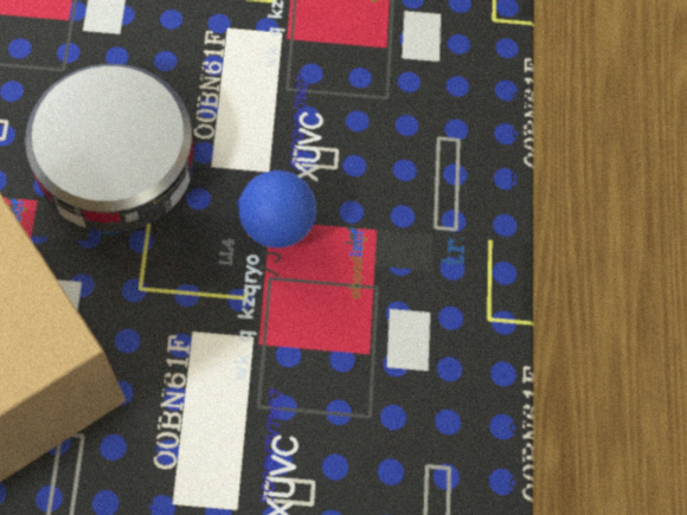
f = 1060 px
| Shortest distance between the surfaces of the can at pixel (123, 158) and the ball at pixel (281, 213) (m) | 0.032 m |
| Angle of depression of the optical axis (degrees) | 68 degrees |
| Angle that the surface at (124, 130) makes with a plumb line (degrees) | 90 degrees |
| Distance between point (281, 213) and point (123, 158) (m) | 0.085 m |
